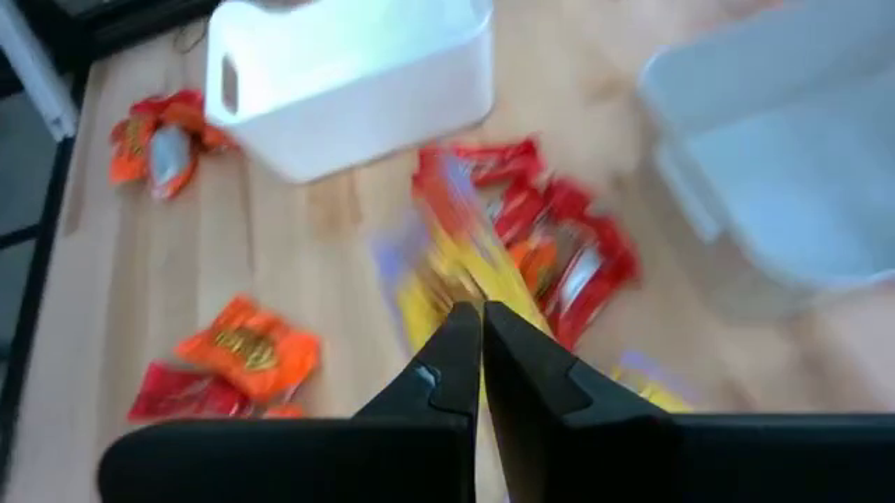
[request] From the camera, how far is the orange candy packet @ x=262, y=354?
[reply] 0.275 metres
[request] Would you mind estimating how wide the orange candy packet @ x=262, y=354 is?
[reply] 0.050 metres
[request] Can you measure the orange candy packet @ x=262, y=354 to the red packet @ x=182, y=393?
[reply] 0.057 metres
